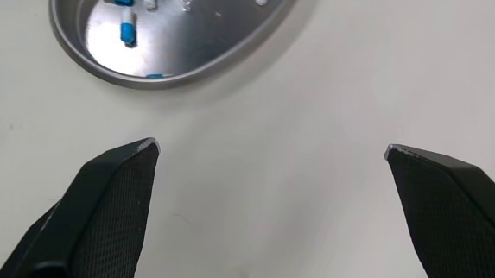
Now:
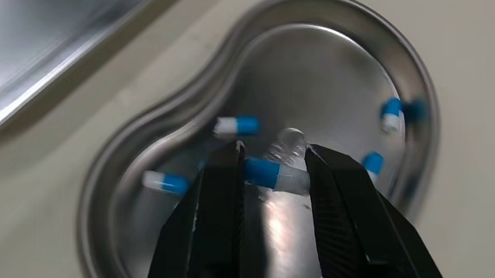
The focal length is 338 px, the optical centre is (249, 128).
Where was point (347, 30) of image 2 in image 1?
out of view
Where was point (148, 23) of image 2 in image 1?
out of view
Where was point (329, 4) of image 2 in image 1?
out of view
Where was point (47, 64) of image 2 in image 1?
out of view
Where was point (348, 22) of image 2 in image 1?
out of view
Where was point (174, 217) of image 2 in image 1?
on the gripper
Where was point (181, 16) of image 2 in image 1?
out of view
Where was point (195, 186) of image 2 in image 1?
on the gripper
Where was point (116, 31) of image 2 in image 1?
out of view
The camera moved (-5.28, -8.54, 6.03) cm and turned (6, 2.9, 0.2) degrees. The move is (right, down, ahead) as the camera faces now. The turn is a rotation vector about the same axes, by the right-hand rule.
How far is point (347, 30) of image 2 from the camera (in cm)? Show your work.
Same point in image 1: out of view, so can't triangulate
Depth by eye ~ 19.0 cm
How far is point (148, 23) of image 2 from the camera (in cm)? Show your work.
Same point in image 1: out of view, so can't triangulate
Depth by eye ~ 18.4 cm
